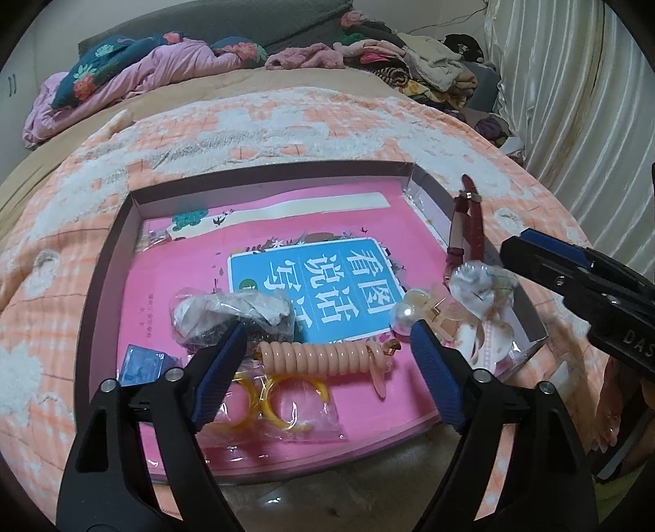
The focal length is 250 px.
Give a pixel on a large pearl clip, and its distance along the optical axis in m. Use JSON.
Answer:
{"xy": [405, 317], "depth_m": 0.148}

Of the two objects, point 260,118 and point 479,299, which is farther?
point 260,118

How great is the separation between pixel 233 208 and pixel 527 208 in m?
0.42

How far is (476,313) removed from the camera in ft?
0.44

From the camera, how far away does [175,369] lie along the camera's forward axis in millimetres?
70

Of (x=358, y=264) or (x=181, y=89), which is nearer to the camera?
(x=358, y=264)

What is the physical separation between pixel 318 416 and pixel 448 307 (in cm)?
10.2

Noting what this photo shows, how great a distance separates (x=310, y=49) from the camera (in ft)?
3.45

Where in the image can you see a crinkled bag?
(232, 314)

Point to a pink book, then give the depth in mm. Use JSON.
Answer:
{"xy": [172, 287], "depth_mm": 162}

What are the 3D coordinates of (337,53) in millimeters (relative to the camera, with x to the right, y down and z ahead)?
(57, -1139, 1043)

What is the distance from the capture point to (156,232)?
0.20m

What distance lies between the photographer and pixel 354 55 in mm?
1191

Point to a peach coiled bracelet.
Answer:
(323,355)

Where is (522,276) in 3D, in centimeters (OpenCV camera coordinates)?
(10.2, 0.8, 10.2)

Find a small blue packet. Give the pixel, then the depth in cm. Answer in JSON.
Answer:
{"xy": [141, 364], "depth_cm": 10.0}

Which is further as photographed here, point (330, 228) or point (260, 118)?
point (260, 118)

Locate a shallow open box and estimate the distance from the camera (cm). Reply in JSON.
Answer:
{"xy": [262, 174], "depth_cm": 22.2}

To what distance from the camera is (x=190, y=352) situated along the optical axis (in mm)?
133

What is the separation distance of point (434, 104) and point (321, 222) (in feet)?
5.36

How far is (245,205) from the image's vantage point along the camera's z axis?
229mm

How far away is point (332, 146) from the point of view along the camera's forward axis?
1.122 feet

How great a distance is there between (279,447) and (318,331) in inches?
2.98
